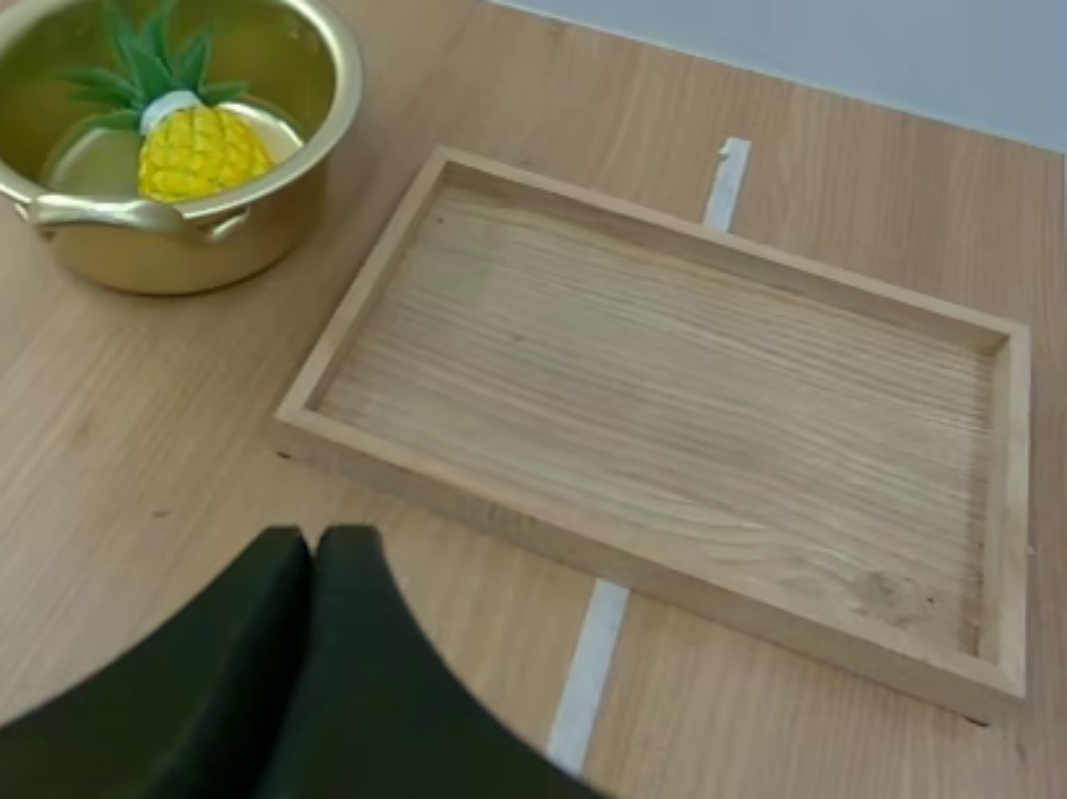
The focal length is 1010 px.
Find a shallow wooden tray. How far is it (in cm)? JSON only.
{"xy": [769, 441], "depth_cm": 38.4}
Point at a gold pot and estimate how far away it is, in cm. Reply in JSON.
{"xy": [282, 45], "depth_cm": 45.7}
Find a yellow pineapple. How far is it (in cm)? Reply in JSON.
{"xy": [201, 149], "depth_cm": 40.4}
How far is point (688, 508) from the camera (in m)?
0.365
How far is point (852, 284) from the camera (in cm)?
41.6
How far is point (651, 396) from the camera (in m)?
0.395
